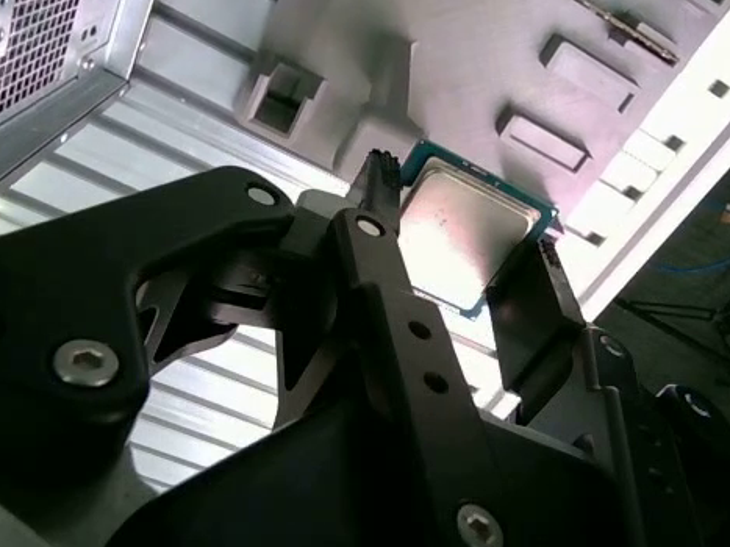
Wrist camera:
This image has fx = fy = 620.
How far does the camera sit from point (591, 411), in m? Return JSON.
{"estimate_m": 0.100}
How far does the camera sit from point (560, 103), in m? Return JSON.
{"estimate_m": 0.355}
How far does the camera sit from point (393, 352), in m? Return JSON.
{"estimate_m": 0.082}
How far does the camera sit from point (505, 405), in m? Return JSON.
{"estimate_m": 0.505}
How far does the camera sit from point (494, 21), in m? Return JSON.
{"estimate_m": 0.333}
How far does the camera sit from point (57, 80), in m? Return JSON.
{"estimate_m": 0.306}
